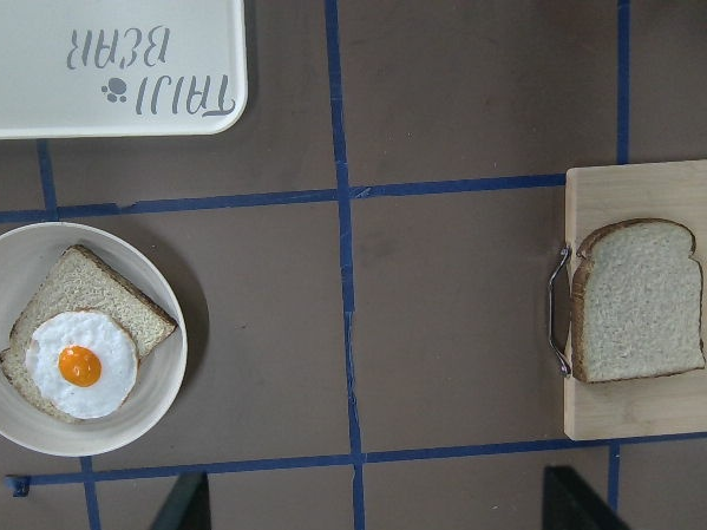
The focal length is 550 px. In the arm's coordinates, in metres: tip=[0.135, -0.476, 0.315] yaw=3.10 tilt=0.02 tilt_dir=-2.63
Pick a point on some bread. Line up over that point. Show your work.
Bread: at (637, 277)
Spot straight below the gripper: (339, 314)
Offset right in the image: about 0.246 m
Offset up in the image: about 0.029 m
Image right, in the arm's axes = (cos(yaw), sin(yaw)) = (cos(3.10), sin(3.10)) = (-0.999, 0.042)
Image up, in the arm's axes = (-sin(yaw), cos(yaw)) = (-0.042, -0.999)
Move = offset right * image right + offset up * image up = 0.246 * (-0.999, 0.042) + 0.029 * (-0.042, -0.999) = (-0.247, -0.019) m
Goal = tip + move = (0.135, -0.476) + (-0.247, -0.019) = (-0.112, -0.495) m
Distance to move = sqrt((-0.247)^2 + (-0.019)^2) = 0.248 m
Already lined up (within 0.02 m)? 0.248 >= 0.02, so no
